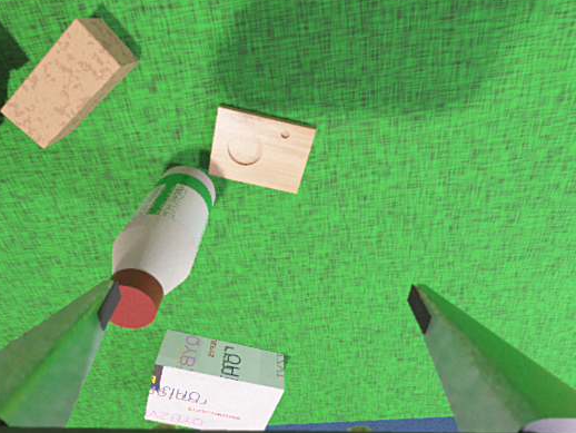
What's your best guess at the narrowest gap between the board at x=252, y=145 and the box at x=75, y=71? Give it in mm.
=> 62
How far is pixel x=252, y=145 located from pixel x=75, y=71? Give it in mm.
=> 125
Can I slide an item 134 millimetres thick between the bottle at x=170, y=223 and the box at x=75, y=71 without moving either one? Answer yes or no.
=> no
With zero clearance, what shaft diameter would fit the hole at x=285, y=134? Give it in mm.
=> 7
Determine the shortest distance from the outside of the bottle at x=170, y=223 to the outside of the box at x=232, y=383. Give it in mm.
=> 148
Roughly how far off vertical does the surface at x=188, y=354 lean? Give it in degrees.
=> 0
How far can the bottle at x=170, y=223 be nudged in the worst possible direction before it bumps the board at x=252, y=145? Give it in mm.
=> 5
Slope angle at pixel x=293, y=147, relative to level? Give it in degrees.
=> 0
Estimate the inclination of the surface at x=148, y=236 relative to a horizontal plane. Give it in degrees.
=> 67
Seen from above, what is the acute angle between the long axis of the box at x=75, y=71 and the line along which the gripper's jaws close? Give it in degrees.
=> 40
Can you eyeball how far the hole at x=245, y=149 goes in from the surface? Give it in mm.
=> 4
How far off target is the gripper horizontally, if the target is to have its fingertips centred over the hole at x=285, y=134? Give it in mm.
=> 14
